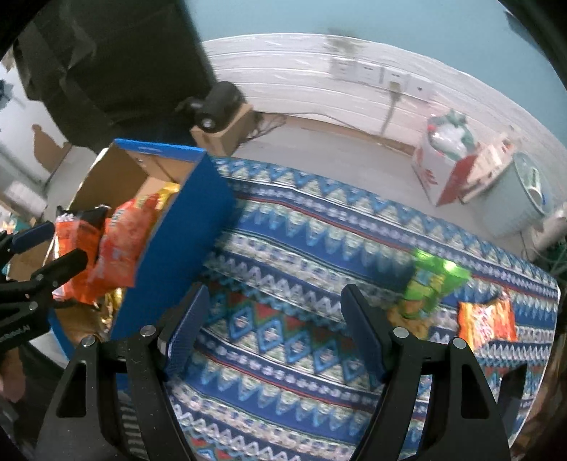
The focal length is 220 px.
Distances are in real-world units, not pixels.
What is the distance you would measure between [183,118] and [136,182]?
1.749 feet

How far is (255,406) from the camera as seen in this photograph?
196 millimetres

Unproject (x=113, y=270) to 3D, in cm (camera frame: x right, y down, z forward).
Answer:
(-15.0, 3.5, 15.2)

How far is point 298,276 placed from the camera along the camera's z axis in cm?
25.1

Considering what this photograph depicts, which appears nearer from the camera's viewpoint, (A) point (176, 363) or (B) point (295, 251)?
(A) point (176, 363)

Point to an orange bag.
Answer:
(486, 317)

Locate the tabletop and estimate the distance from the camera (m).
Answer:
(318, 249), 0.263 m

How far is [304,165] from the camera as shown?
0.783 meters

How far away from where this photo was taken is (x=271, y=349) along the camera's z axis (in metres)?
0.223

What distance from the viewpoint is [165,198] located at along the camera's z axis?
30.5 centimetres

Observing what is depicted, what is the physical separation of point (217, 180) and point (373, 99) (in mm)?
667

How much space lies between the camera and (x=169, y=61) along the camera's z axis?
20.67 inches

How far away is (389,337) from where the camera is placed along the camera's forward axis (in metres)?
0.070

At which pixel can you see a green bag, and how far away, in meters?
(430, 282), 0.187 meters

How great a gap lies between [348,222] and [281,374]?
197 mm

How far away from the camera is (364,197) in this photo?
266 mm

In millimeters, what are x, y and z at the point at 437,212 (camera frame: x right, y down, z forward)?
(541, -62, 640)

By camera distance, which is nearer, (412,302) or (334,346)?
(412,302)

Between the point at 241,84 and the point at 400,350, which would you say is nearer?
the point at 400,350

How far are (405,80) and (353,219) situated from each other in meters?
0.585
